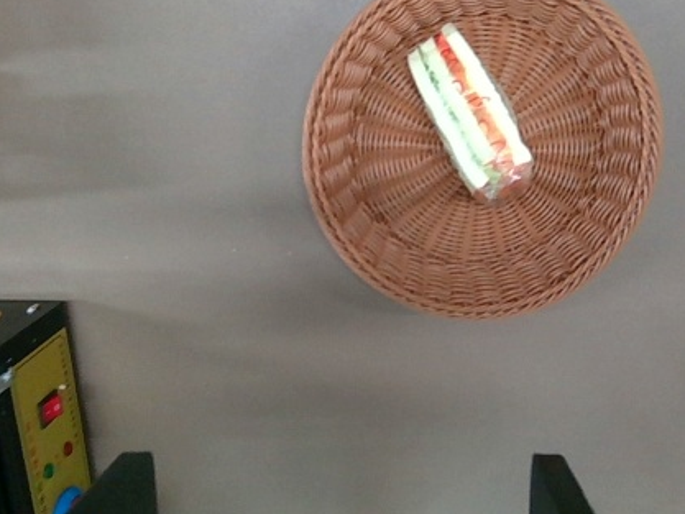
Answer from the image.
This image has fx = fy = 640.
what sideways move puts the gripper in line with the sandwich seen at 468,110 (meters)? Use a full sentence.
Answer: In the left-right direction, the sandwich seen at 468,110 is displaced from the claw by 0.069 meters right.
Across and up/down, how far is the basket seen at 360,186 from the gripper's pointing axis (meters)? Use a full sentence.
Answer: Aligning the claw with the basket seen at 360,186 in the gripper's own frame takes 0.017 meters left and 0.049 meters up.
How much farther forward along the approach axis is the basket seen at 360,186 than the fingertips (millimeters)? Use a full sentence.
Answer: Measured along the approach axis, the fingertips are short of the basket seen at 360,186 by 427 millimeters.
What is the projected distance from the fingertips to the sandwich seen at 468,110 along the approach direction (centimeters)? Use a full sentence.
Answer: The fingertips would draw level with the sandwich seen at 468,110 after a forward move of 33.3 centimeters.
